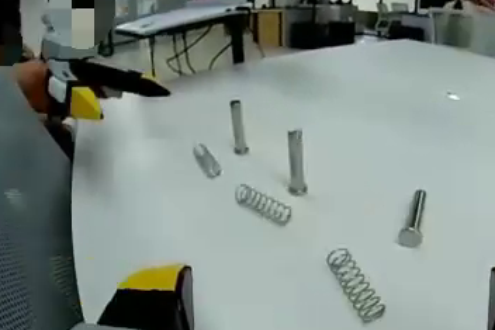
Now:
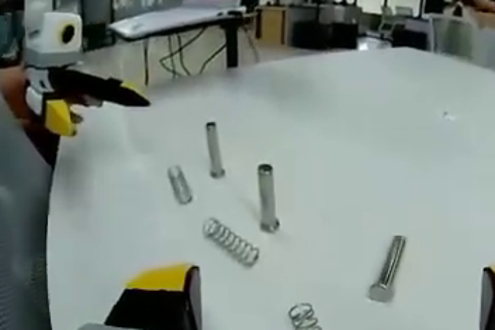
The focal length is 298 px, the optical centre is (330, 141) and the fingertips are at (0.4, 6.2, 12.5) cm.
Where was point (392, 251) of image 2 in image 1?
[415, 203]
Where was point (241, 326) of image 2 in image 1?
[278, 280]
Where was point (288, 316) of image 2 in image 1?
[326, 263]
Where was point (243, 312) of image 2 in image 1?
[281, 264]
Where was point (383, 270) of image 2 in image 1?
[409, 218]
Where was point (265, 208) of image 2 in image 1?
[293, 173]
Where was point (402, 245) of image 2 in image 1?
[423, 197]
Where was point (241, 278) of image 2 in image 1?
[275, 236]
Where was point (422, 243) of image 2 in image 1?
[441, 198]
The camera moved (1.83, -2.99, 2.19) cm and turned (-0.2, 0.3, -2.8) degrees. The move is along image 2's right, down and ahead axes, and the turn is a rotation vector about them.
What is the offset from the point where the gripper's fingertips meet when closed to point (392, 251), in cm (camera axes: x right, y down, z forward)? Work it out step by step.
In image 1: (415, 203)
Lens distortion: too large to triangulate
Depth ≈ 21.5 cm
Right of the camera ≈ 4.7 cm
Down from the camera ≈ 8.5 cm
Offset = (right, down, depth) − fingertips = (4.7, 8.5, 21.5) − (0.4, 6.2, 12.5) = (4.3, 2.3, 9.0) cm
Would the fingertips close on that exact spot? no
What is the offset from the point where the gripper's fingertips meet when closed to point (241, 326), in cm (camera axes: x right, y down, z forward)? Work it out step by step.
In image 1: (278, 280)
Lens distortion: too large to triangulate
Depth ≈ 15.4 cm
Right of the camera ≈ -5.6 cm
Down from the camera ≈ 11.6 cm
Offset = (right, down, depth) − fingertips = (-5.6, 11.6, 15.4) − (0.4, 6.2, 12.5) = (-6.0, 5.4, 2.9) cm
Would the fingertips close on that exact spot? no
